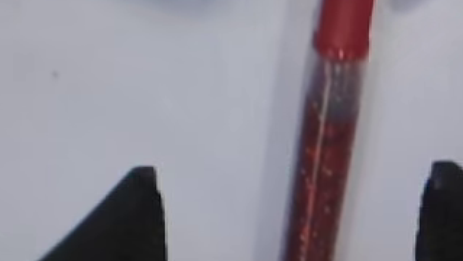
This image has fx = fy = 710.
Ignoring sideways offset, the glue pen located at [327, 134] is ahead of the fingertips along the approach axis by 0.049 metres.
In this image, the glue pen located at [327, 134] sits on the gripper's right.
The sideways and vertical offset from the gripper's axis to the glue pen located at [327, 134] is 0.011 metres to the right and 0.021 metres down.
